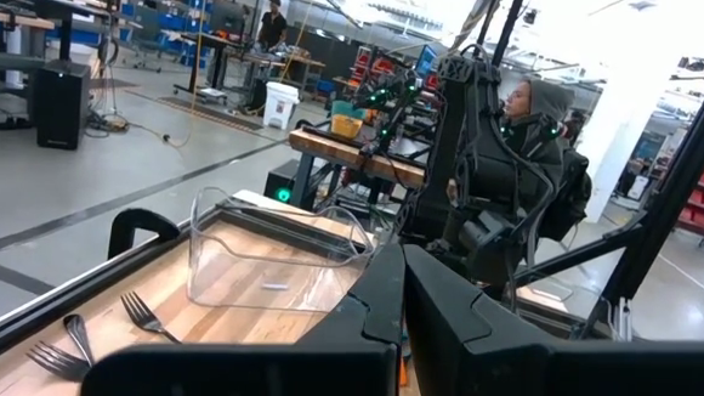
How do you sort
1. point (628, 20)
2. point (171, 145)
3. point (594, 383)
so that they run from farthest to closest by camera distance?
point (628, 20)
point (171, 145)
point (594, 383)

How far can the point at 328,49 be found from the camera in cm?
533.5

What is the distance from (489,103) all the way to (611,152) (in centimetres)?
510.5

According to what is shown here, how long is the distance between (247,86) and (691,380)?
20.303ft

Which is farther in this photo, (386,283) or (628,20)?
(628,20)

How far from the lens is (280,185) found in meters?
2.370

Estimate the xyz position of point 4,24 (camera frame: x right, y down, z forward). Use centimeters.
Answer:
(-274.3, -136.7, 318.4)

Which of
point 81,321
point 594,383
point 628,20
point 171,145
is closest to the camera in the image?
point 594,383

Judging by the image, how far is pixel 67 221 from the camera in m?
2.251

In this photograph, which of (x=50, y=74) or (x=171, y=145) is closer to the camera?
(x=50, y=74)

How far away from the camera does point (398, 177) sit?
1.749 meters

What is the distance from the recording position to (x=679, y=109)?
4.847 m

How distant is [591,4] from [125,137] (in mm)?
5392

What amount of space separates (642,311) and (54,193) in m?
4.340

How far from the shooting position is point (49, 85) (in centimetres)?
302.1

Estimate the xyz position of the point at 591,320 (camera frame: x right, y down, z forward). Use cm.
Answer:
(42.4, 21.6, 67.3)

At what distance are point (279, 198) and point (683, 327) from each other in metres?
3.290

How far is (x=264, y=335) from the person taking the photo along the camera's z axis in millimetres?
507

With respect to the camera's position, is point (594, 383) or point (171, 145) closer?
point (594, 383)

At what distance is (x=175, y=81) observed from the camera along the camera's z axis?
610.1 cm

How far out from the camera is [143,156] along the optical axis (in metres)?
3.486

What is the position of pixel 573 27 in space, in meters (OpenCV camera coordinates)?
(2.766, -2.130, 4.736)

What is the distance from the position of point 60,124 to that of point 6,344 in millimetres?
3436
